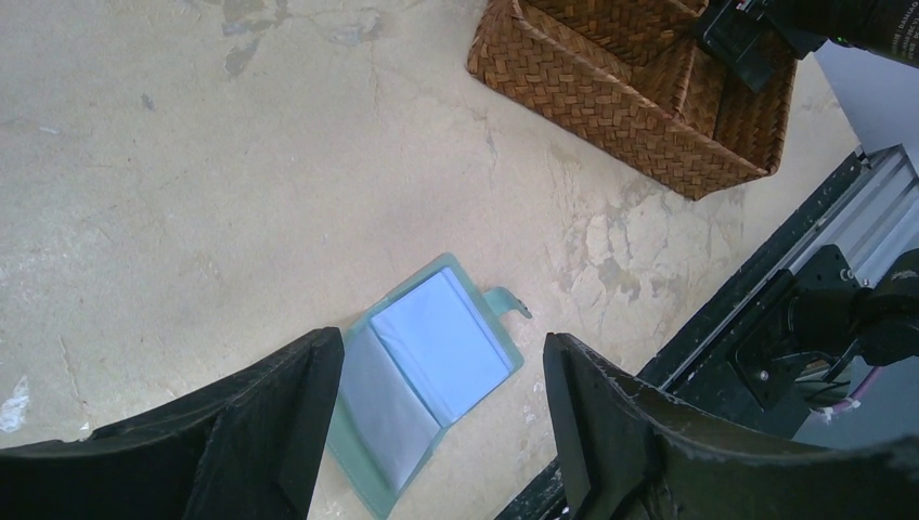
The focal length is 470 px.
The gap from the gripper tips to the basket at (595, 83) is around 26 centimetres.
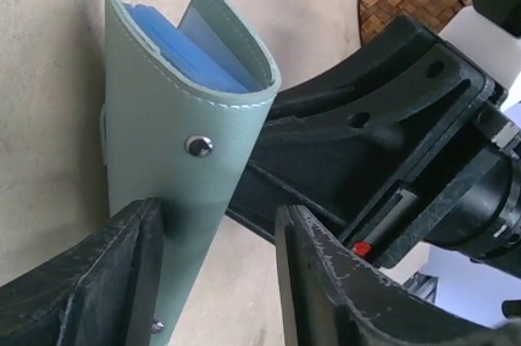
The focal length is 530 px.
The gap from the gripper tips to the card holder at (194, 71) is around 4 centimetres.
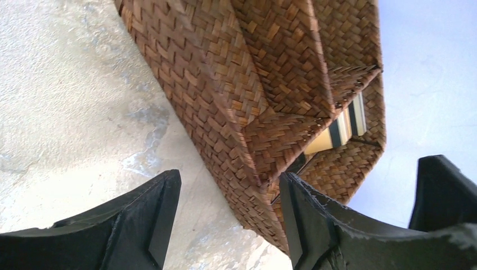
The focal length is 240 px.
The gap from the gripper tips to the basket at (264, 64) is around 12 centimetres.
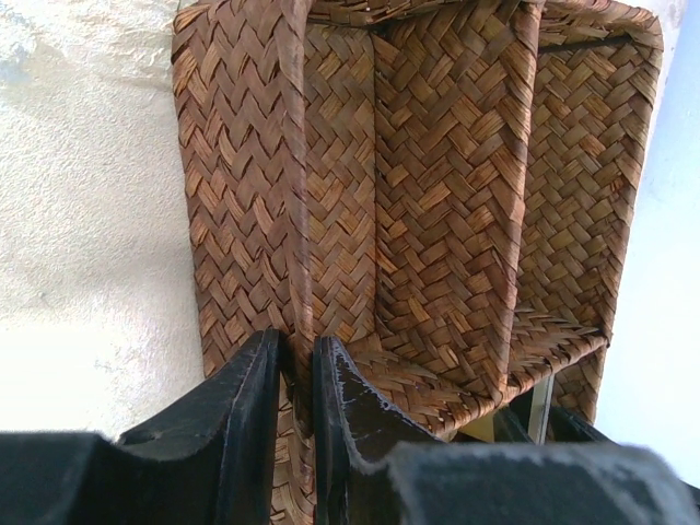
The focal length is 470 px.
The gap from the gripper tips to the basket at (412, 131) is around 11 centimetres.
